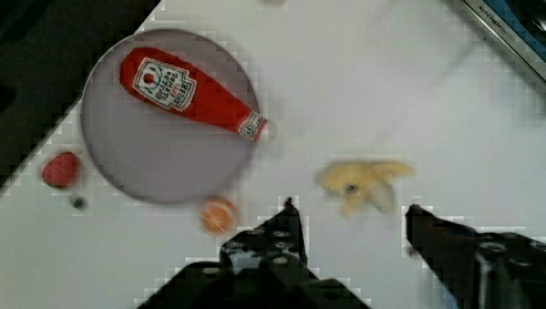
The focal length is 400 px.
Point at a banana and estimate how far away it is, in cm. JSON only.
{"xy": [365, 182], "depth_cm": 56.8}
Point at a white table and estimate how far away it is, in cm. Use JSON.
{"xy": [398, 83], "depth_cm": 56.8}
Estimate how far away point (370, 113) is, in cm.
56.7
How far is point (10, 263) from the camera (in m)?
0.568
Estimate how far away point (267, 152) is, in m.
0.567
